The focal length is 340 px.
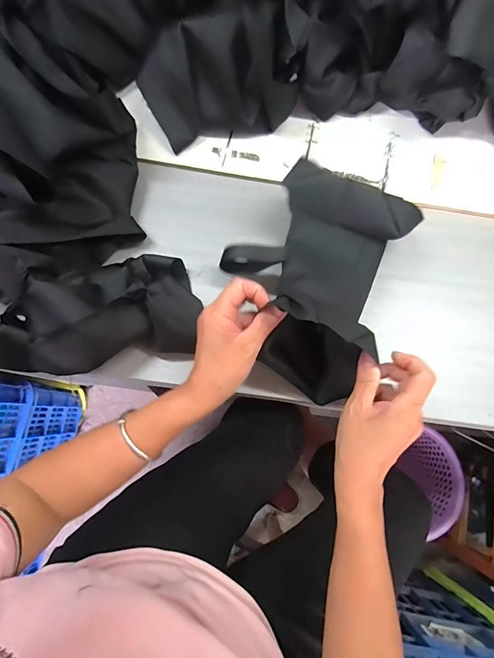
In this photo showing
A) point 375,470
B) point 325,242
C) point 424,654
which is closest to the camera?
point 375,470

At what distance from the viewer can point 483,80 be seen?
0.434m

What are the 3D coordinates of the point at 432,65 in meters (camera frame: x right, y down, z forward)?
(0.234, -0.333, 0.434)

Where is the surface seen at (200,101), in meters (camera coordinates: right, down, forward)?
(-0.063, -0.309, 0.465)

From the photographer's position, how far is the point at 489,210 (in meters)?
0.477

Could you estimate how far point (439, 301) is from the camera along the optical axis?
0.461 meters

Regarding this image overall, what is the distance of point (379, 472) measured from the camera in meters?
0.318

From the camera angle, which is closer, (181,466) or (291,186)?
(291,186)

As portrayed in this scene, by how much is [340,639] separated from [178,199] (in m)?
0.527

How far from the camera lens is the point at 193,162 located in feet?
1.615

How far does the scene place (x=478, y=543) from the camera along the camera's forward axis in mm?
992

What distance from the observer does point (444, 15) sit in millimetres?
393

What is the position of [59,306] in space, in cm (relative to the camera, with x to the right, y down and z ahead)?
(-19.5, -2.4, 35.8)

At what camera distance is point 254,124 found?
1.582 feet

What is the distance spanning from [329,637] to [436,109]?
62.5cm

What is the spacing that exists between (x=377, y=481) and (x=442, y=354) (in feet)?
0.685

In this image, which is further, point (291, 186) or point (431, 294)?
point (431, 294)

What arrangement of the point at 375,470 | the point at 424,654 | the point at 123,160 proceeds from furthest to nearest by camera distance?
1. the point at 424,654
2. the point at 123,160
3. the point at 375,470

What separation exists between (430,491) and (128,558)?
76.6 cm

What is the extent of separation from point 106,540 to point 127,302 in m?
0.330

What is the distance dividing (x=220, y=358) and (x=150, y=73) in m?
0.395

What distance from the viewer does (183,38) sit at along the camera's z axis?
1.397 feet
